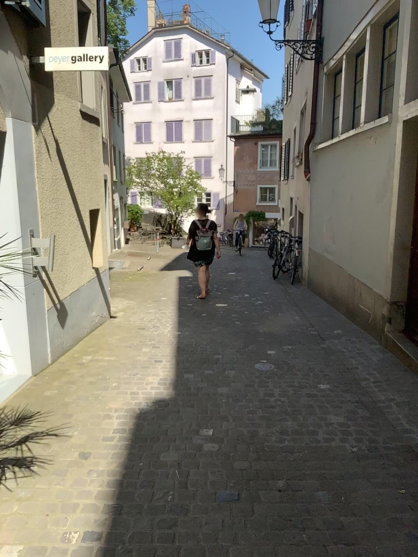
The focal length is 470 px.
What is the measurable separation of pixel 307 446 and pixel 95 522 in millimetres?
1375

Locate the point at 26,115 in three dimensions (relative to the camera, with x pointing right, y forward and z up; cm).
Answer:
(-149, 377, 131)

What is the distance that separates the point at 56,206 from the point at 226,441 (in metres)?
2.81

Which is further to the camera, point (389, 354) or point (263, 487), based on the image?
point (389, 354)

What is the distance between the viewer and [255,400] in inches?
144

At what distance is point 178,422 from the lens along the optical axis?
3.26 m

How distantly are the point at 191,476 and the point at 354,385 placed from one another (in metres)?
1.91

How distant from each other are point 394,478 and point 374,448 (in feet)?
1.09

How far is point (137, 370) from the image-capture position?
4320 millimetres

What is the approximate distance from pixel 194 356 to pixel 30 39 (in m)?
3.25

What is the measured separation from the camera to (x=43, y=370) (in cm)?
430

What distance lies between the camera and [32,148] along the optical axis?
3922 millimetres

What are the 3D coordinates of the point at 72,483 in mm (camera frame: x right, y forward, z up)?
(-746, 2521, -1116)

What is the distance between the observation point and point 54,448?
288cm

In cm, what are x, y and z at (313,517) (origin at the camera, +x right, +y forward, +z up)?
(50, 227, -117)

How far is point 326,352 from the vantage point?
15.8ft

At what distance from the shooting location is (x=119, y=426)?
3166 mm

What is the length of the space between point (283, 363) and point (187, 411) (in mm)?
1413

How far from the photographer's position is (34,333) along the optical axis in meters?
4.12
